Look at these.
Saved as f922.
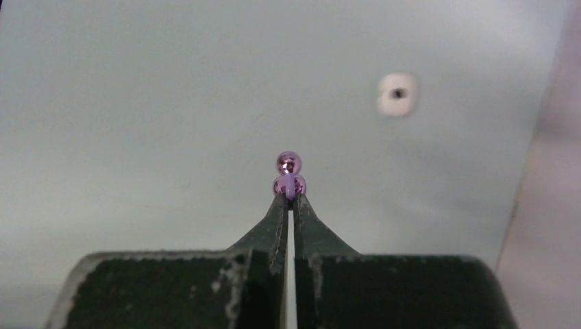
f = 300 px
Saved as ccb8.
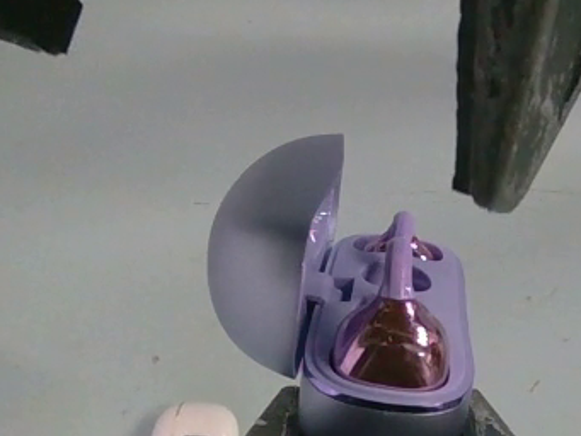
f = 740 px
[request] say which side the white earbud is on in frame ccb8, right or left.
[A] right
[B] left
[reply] B
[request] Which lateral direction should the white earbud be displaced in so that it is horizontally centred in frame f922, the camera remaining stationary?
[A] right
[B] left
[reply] B
